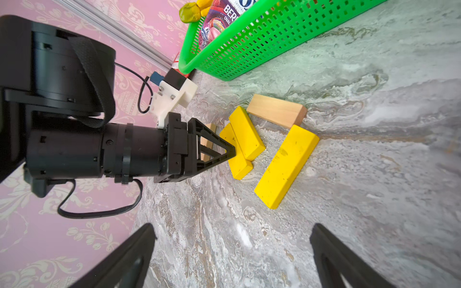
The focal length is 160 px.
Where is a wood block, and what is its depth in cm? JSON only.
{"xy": [285, 113], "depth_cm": 20.3}
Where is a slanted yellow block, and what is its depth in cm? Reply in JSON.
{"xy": [248, 139], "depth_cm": 23.6}
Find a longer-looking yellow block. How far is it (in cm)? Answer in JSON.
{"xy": [301, 140], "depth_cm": 17.6}
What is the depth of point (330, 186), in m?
0.156
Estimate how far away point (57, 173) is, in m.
0.144
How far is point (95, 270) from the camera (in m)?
0.062
